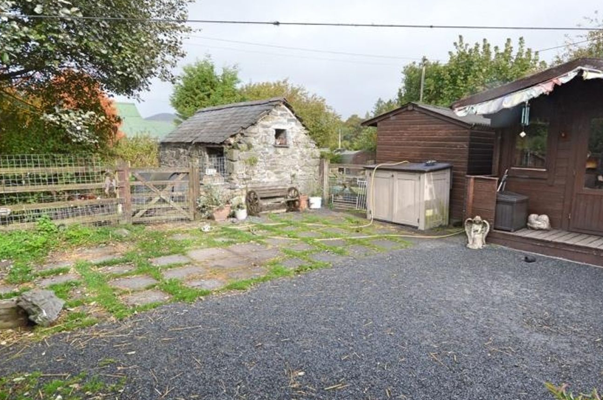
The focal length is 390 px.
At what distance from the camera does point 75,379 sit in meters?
3.16

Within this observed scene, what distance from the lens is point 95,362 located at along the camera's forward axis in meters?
3.39

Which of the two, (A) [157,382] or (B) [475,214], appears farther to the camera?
(B) [475,214]

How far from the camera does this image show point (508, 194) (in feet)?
23.3

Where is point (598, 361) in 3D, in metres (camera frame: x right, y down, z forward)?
(2.57, 1.40, 3.10)

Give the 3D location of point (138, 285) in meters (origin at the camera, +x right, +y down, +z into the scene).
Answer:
(-2.08, 1.12, 5.19)

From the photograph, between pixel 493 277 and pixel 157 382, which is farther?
pixel 493 277

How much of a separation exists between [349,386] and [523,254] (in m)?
4.85

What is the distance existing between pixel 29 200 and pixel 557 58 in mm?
19485

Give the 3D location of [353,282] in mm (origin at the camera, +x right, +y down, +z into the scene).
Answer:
(724, 1122, 5190)

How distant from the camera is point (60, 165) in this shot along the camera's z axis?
8.18 m

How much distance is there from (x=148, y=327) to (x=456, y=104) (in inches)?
240

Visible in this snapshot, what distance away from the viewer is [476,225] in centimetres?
679

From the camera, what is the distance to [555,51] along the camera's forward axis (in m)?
16.1

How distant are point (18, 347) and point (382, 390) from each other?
10.7 feet

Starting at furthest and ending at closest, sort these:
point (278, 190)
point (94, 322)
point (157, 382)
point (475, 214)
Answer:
point (278, 190)
point (475, 214)
point (94, 322)
point (157, 382)

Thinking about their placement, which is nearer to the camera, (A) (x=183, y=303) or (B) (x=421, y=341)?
(B) (x=421, y=341)

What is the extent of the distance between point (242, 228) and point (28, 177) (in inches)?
162

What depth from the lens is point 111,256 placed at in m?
6.50

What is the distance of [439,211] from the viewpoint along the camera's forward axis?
27.5 ft

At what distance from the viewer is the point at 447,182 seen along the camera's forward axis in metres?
8.48

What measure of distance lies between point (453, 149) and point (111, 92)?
751 centimetres

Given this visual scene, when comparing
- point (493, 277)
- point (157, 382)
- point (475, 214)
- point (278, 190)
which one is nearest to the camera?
point (157, 382)
